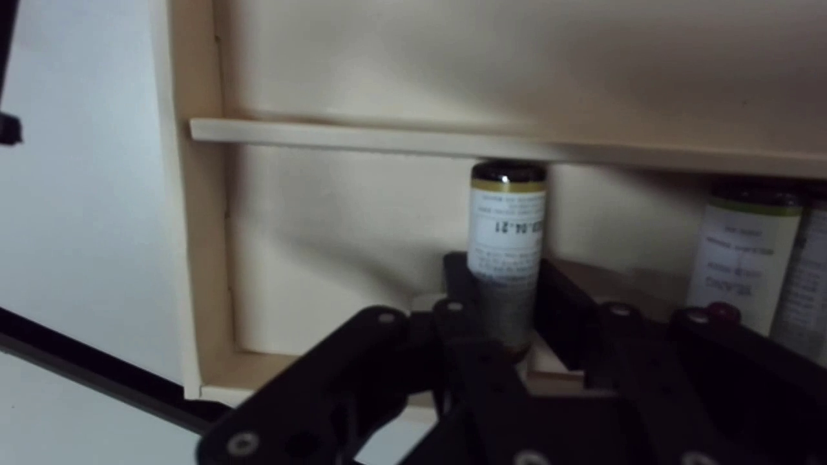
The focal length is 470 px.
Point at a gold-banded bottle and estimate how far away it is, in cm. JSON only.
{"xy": [508, 219], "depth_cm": 14.3}
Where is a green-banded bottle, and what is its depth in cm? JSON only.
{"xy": [743, 256], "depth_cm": 14.6}
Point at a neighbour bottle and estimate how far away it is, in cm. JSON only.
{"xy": [806, 278], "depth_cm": 15.0}
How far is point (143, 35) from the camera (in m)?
0.16
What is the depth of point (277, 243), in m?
0.17
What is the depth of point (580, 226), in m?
0.17
